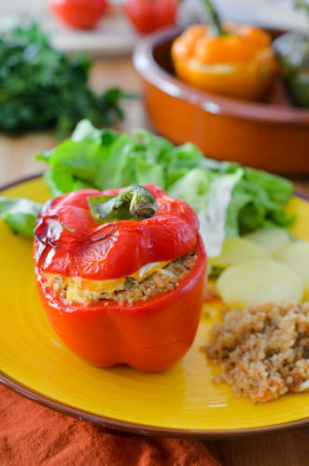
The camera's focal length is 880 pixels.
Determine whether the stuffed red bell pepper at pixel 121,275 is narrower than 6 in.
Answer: Yes
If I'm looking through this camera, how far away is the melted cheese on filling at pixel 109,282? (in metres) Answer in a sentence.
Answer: From the lens, the melted cheese on filling at pixel 109,282 is about 0.429 m away.
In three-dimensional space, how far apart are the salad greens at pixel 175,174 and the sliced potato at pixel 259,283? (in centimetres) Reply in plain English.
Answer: Straight-line distance, the salad greens at pixel 175,174 to the sliced potato at pixel 259,283: 10.6 cm.
